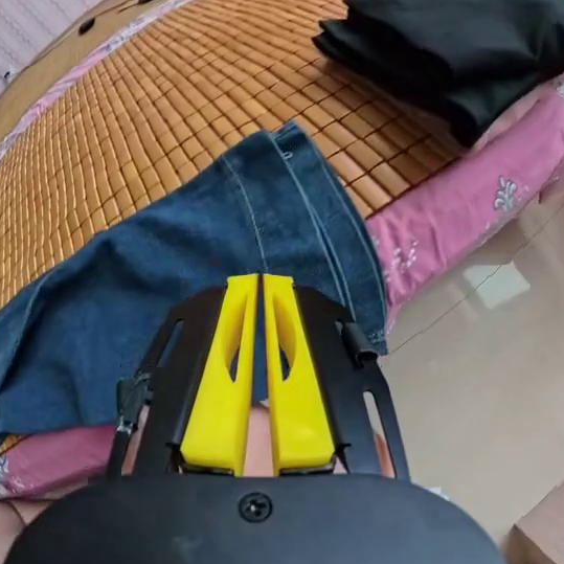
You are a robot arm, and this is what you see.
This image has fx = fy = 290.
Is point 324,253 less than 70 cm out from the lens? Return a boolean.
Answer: true
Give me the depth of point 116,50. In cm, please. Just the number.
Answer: 63.7
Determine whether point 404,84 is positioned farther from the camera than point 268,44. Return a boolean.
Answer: false
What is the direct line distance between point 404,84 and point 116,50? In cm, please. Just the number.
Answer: 88.4
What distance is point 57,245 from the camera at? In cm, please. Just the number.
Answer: 42.2
